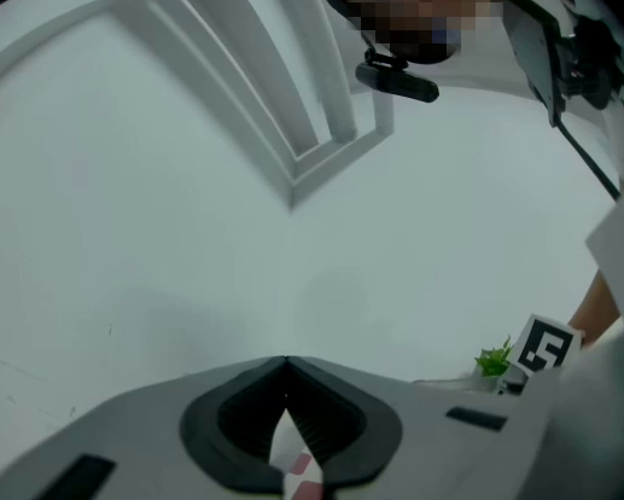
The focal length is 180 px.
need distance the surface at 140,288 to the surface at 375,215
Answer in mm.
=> 742 mm
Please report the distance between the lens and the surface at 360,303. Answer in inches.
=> 23.6 in
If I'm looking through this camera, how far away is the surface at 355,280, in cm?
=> 63.4 cm
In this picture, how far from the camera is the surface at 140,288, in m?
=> 0.220 m
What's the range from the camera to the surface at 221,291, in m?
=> 0.408 m
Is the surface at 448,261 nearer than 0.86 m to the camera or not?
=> yes
